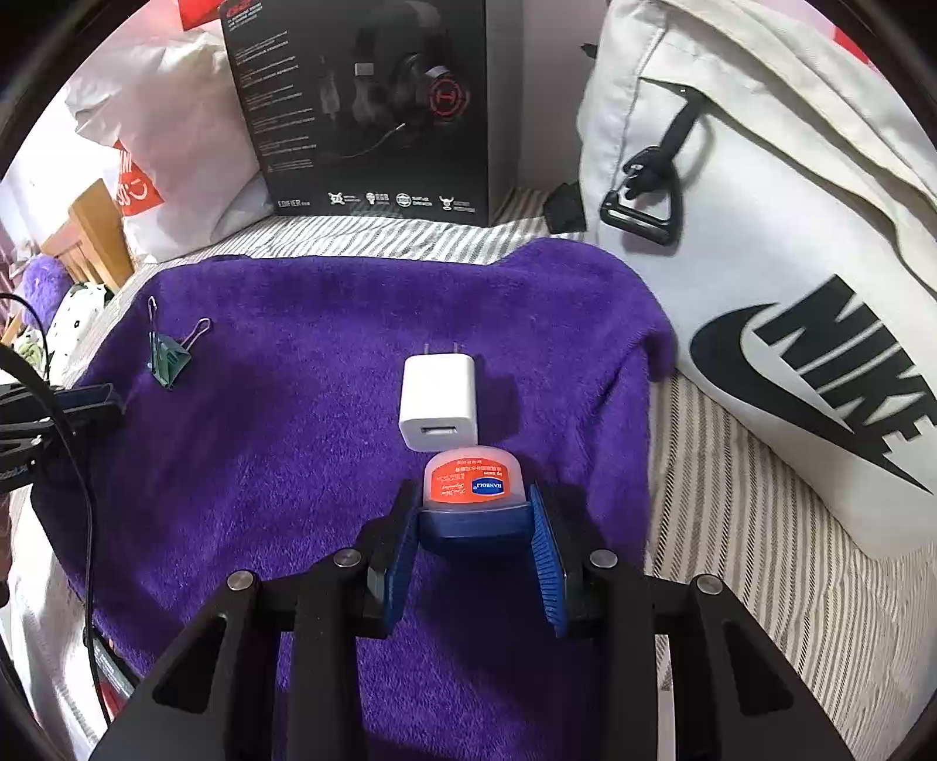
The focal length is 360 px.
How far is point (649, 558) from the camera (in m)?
0.12
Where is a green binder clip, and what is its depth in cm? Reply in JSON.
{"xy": [170, 355], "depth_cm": 15.7}
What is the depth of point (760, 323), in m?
0.10
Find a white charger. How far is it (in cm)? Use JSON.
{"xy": [437, 394], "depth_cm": 12.5}
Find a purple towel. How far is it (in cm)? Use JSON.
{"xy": [262, 466], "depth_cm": 13.7}
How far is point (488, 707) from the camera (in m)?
0.09
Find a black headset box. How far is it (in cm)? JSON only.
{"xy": [375, 106], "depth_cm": 17.1}
